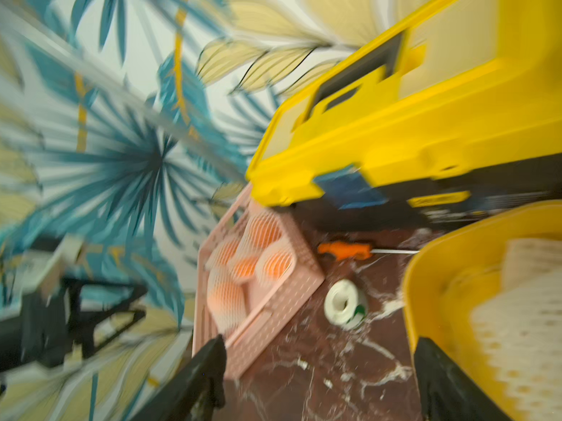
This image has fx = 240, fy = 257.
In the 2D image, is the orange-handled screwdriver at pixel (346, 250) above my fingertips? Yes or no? yes
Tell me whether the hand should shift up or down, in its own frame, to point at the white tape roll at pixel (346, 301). down
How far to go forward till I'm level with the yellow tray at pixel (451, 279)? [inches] 5.6in
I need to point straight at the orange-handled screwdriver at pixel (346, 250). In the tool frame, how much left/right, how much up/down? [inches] 1.6in to the right, 5.0in down
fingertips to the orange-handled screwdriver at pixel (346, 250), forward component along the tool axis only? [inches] 9.6in
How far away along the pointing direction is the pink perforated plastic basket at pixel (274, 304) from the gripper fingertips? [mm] 209mm
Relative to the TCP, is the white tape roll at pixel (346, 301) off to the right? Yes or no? yes
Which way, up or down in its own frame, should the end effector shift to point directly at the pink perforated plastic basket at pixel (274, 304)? down
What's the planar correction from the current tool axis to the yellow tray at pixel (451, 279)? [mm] 144mm to the right, 90mm down
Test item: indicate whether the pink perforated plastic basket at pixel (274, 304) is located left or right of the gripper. left
